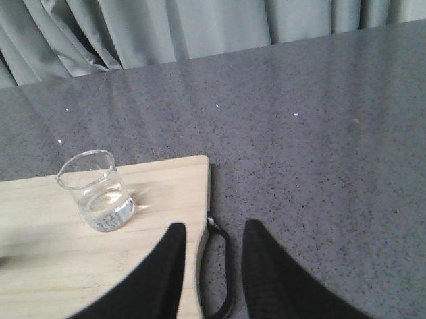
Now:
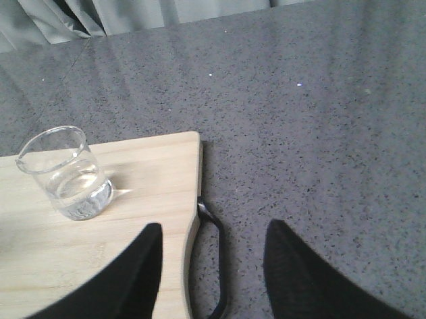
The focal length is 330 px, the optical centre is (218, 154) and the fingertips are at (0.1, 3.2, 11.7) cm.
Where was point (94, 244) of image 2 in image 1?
[119, 251]
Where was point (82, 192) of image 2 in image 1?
[109, 207]
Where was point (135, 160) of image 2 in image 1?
[152, 180]
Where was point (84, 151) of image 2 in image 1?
[113, 171]
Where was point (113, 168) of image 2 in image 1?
[134, 187]
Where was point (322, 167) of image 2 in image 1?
[315, 187]
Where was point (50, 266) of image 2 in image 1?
[81, 270]
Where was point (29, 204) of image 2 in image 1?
[60, 218]
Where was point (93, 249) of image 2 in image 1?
[118, 256]
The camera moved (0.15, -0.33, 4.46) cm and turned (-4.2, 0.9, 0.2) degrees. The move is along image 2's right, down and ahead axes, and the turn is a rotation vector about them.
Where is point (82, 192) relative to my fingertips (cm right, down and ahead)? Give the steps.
In image 1: (109, 207)
Lens distortion: small
Corrected for the turn = (109, 207) rotated by (4.2, -0.9, -0.2) degrees = (104, 183)
Parallax in x = 104 - 82 = 22 px
Pixels from centre = 104 - 218 = -114 px
Depth = (focal length * move right - pixels from centre * move ahead) / parallax = (330 * 0.15 - (-114) * 4.46) / 22 = (49.5 - (-508.44)) / 22 = 557.94 / 22 = 25.4 cm
Right of the camera = (x - centre x) * depth / focal length = (82 - 218) * 25.4 / 330 = -10.5 cm
Down from the camera = (y - centre y) * depth / focal length = (192 - 154) * 25.4 / 330 = 2.9 cm
From the fingertips = (right, down, depth) - fingertips = (-10.5, 2.9, 25.4) - (0.1, 3.2, 11.7) = (-10.6, -0.3, 13.7) cm
Between the fingers? no
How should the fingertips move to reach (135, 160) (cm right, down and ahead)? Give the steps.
In image 1: (152, 180)
Lens distortion: small
Corrected for the turn = (152, 180) rotated by (4.2, -0.9, -0.2) degrees = (147, 156)
Parallax in x = 147 - 135 = 12 px
Pixels from centre = 147 - 218 = -71 px
Depth = (focal length * move right - pixels from centre * move ahead) / parallax = (330 * 0.15 - (-71) * 4.46) / 12 = (49.5 - (-316.66)) / 12 = 366.16 / 12 = 30.5 cm
Right of the camera = (x - centre x) * depth / focal length = (135 - 218) * 30.5 / 330 = -7.7 cm
Down from the camera = (y - centre y) * depth / focal length = (160 - 154) * 30.5 / 330 = 0.6 cm
From the fingertips = (right, down, depth) - fingertips = (-7.7, 0.6, 30.5) - (0.1, 3.2, 11.7) = (-7.8, -2.6, 18.8) cm
Between the fingers? no
